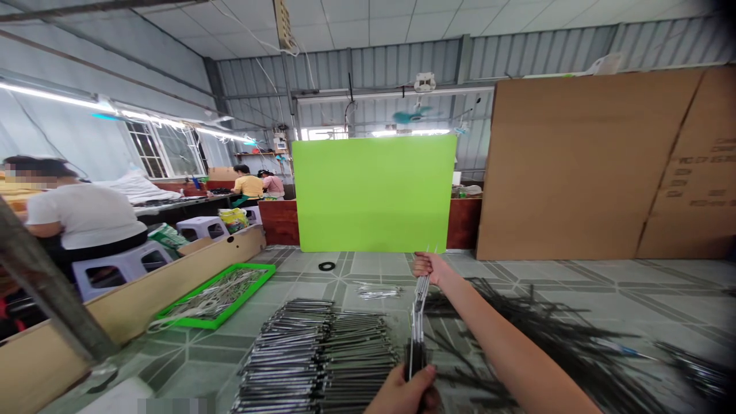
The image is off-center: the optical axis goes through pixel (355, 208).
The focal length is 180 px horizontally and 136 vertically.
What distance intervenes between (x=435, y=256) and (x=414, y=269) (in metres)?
0.064

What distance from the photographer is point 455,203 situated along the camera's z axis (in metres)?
0.717

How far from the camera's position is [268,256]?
771mm

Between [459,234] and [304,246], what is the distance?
26.67 inches

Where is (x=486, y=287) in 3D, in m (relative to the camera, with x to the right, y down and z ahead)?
(0.394, 0.316, 0.541)

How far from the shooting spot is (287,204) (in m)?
0.771

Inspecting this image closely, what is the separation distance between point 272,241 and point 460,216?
0.855 m

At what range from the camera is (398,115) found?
1.209m

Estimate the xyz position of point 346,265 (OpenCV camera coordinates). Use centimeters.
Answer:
(-3.3, 28.9, 68.2)

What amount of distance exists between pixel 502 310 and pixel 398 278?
26.8cm

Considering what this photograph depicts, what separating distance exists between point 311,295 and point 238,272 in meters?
0.299

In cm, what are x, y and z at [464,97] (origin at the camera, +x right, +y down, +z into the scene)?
(212.3, -285.3, 351.5)

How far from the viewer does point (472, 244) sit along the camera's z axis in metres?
0.815

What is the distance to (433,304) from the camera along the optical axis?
0.466 metres

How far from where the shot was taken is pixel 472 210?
2.464 ft

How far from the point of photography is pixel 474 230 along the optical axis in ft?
2.603

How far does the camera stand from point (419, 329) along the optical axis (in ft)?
1.021
